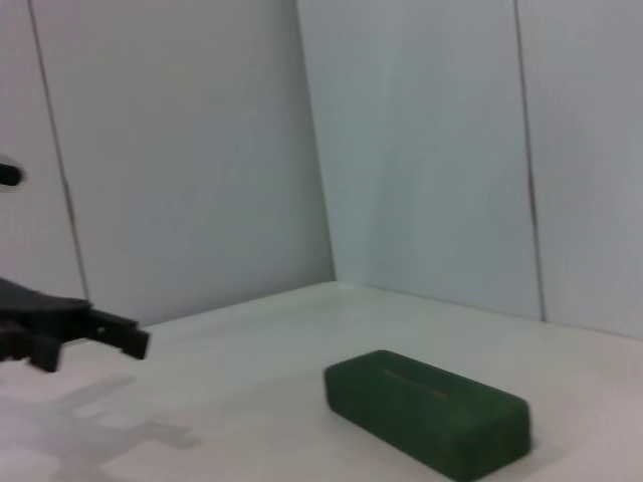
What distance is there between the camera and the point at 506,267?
66.7 cm

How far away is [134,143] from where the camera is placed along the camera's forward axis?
0.801 metres

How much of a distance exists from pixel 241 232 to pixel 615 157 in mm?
528

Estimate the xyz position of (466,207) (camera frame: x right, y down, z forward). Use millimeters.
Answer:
(159, -41, 699)

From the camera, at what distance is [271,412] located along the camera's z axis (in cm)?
48.6

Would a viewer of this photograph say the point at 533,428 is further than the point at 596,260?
No

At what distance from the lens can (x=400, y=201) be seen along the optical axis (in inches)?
31.53

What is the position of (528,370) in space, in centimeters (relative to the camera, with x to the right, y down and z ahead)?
(16.9, 10.7, 51.6)

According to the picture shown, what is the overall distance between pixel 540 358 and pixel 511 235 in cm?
15.6

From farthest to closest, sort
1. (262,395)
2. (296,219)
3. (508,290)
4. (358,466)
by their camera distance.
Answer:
(296,219)
(508,290)
(262,395)
(358,466)

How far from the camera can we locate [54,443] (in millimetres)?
477

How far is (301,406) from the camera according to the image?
0.493 metres

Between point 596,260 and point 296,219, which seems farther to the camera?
point 296,219

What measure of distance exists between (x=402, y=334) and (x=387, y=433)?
0.793ft

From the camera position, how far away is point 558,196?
592 mm

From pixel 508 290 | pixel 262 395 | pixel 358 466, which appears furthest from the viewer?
pixel 508 290

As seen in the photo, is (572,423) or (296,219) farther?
(296,219)

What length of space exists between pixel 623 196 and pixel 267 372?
358 millimetres

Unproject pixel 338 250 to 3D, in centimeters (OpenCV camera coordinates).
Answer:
(1.6, 1.2, 95.8)

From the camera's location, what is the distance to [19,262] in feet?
2.404

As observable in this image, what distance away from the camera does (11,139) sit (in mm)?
721

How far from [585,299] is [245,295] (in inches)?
19.15

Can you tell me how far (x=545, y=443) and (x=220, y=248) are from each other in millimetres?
581
